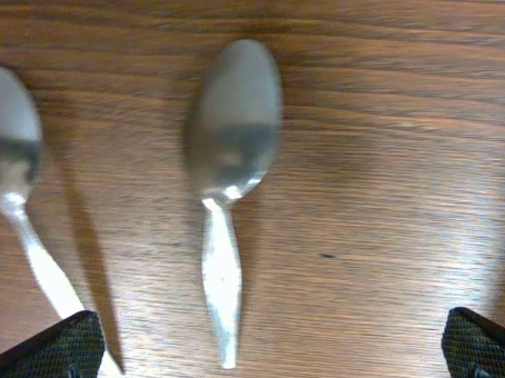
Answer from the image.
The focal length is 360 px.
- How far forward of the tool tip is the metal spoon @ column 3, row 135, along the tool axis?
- 4.0 centimeters
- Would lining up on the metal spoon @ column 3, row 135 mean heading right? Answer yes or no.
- no
